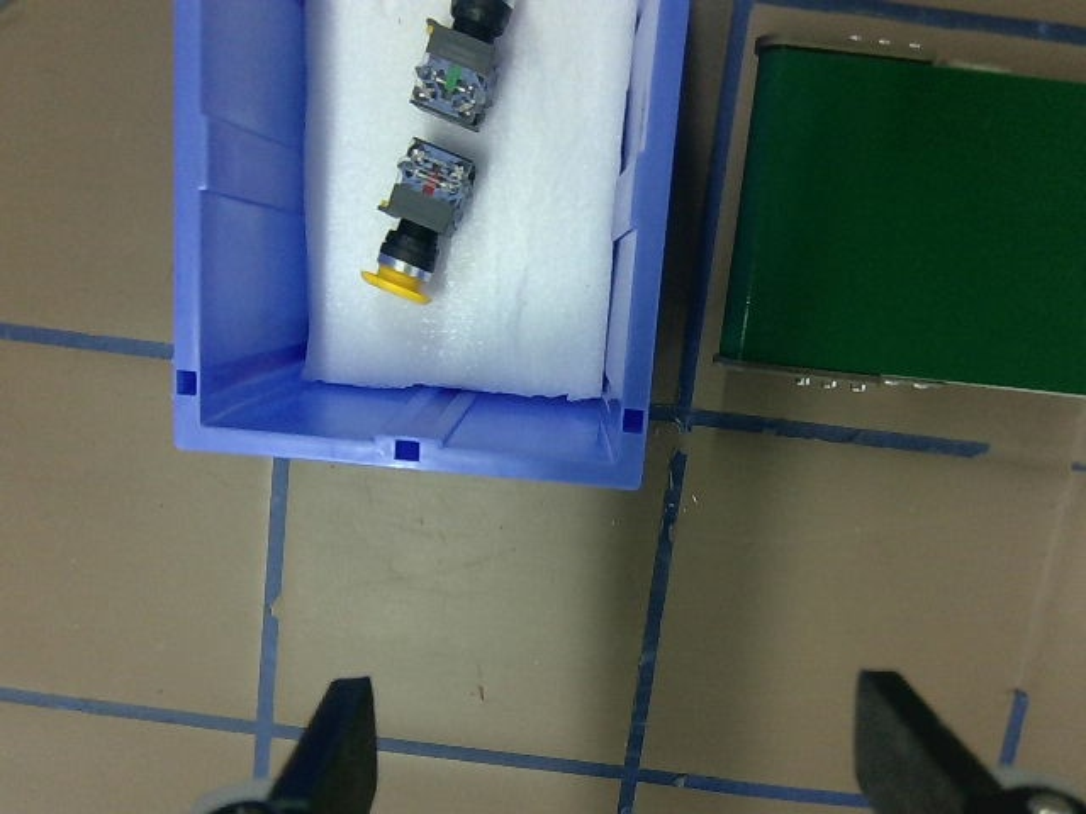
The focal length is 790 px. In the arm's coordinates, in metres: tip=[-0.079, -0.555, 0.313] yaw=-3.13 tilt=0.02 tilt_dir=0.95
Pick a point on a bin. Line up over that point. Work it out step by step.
Bin: pixel (238, 256)
Where the gripper would land: (584, 491)
Offset right in the picture ≈ -0.156 m
Offset up in the picture ≈ 0.104 m
Picture right, in the arm's axes = (cos(yaw), sin(yaw)) = (cos(-3.13), sin(-3.13)) = (-1.000, -0.012)
Picture up, in the arm's axes = (-sin(yaw), cos(yaw)) = (0.012, -1.000)
Move = offset right · picture right + offset up · picture up = -0.156 · (-1.000, -0.012) + 0.104 · (0.012, -1.000) = (0.157, -0.102) m
New position = tip + move = (-0.079, -0.555) + (0.157, -0.102) = (0.078, -0.657) m
Length of the move = √(0.157² + (-0.102)²) = 0.187 m
Already lined up (within 0.02 m)? 0.187 ≥ 0.02, so no
